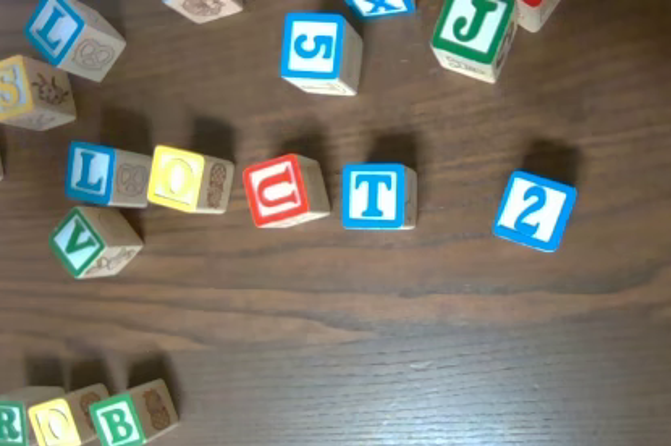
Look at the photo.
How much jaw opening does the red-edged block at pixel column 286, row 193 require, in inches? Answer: About 1.5 inches
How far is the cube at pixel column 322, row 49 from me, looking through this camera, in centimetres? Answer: About 24.6 centimetres
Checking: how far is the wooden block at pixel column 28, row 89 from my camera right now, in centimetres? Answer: About 28.4 centimetres
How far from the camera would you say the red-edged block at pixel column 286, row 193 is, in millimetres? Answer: About 257 millimetres
